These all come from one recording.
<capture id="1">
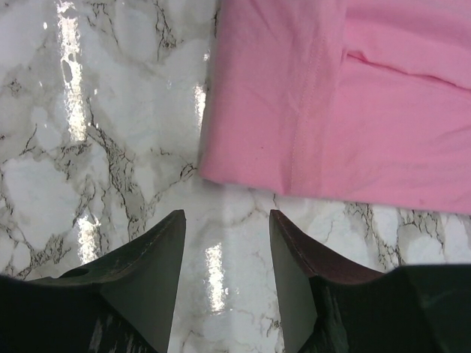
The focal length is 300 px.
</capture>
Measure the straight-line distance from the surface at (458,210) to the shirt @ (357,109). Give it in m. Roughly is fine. ~0.14 m
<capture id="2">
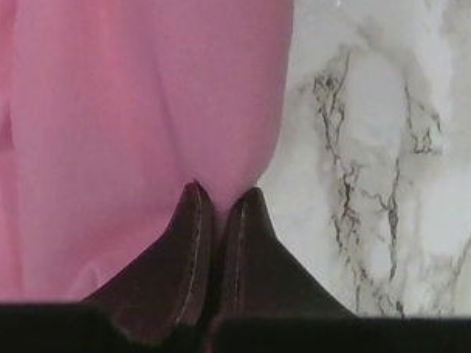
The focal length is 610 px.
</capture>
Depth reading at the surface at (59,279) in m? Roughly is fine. ~0.19 m
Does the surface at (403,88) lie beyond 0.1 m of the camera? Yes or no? yes
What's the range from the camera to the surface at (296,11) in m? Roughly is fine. ~0.21 m
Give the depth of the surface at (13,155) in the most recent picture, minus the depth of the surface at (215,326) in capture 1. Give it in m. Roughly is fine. -0.03 m
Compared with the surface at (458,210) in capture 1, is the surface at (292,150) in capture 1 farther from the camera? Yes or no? no
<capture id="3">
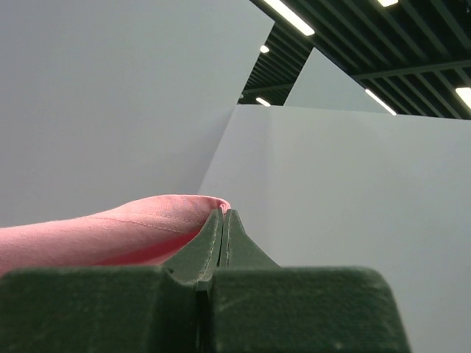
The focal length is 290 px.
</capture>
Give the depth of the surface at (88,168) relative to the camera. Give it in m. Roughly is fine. ~0.74 m
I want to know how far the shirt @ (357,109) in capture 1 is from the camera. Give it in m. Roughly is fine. ~0.24 m
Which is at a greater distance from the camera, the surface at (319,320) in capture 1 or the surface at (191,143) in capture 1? the surface at (191,143) in capture 1
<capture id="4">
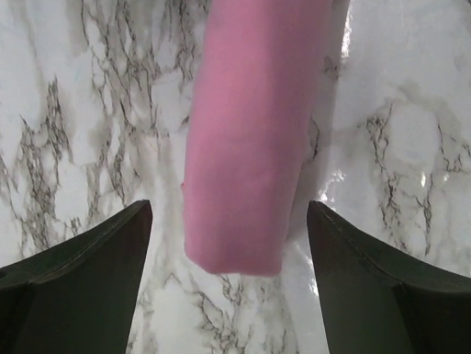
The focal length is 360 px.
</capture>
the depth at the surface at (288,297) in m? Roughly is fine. ~0.25 m
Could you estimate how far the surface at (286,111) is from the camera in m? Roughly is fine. ~0.17 m
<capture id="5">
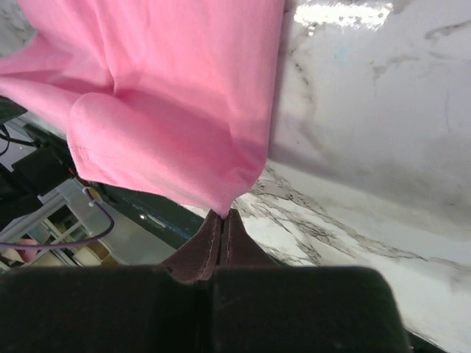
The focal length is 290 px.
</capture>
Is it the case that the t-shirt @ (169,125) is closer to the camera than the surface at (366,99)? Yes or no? no
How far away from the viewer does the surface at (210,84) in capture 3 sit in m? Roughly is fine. ~0.82 m
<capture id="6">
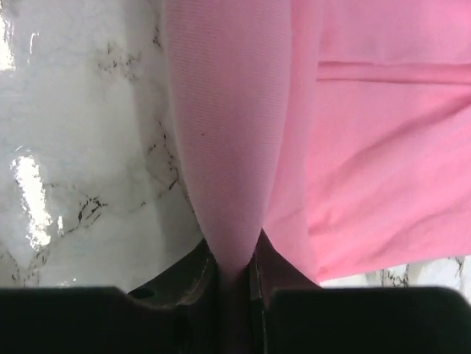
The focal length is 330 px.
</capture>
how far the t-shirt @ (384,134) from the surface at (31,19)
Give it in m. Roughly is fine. ~0.16 m
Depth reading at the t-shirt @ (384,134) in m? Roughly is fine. ~0.17 m
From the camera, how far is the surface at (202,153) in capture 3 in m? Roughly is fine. ~0.85 m
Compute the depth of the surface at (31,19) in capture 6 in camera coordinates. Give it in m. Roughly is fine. ~0.12 m
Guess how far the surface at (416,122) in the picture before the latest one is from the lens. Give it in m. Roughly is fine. ~0.10 m
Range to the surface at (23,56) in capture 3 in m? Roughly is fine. ~0.63 m
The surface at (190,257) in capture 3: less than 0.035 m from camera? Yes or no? no
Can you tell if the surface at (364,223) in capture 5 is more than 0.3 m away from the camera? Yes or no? no
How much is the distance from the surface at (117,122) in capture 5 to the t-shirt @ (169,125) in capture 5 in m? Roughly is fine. ~0.03 m
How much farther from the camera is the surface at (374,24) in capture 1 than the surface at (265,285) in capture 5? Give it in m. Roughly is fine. 0.21 m
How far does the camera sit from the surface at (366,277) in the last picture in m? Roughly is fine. ~0.20 m
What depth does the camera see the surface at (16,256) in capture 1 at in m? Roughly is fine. ~0.18 m
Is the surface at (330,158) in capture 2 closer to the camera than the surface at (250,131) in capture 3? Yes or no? yes
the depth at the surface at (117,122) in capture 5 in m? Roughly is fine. ~0.16 m
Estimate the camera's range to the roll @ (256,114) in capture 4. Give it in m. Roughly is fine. ~0.17 m
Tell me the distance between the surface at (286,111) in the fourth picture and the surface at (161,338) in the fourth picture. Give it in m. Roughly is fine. ~0.22 m
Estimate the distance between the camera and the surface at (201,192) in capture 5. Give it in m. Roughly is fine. ~0.14 m
